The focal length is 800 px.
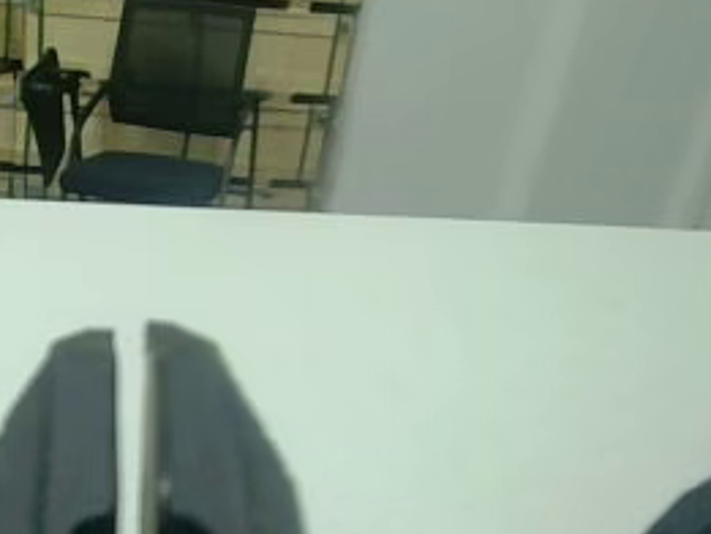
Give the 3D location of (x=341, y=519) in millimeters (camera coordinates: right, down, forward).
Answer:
(-3, 89, 287)

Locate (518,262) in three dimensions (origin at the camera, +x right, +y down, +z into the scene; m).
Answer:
(0.118, 0.000, 0.677)

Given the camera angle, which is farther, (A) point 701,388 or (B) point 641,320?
(B) point 641,320

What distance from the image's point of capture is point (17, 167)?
2068 mm

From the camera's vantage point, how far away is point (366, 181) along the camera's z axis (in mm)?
2378

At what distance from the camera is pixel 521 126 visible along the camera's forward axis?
244.8 cm

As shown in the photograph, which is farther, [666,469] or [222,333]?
[222,333]

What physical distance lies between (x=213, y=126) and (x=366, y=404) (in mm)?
1862

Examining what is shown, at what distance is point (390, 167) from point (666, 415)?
197.9 cm

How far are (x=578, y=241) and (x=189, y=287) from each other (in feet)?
1.318

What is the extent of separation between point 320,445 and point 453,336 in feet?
0.575

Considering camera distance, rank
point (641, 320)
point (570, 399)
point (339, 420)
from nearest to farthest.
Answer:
point (339, 420), point (570, 399), point (641, 320)

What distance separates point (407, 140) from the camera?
2.379m

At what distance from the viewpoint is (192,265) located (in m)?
0.550

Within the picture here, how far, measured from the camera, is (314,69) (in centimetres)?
244.7

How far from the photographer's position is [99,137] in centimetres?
212.4

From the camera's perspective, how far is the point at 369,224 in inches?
29.18

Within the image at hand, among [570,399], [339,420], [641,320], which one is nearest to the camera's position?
[339,420]

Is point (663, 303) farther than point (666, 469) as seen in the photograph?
Yes

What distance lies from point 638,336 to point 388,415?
0.749 feet

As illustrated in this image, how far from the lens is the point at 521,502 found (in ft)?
1.069

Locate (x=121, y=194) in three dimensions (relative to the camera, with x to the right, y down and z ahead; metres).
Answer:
(-0.534, -0.180, 1.873)

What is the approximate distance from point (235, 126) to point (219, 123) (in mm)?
43
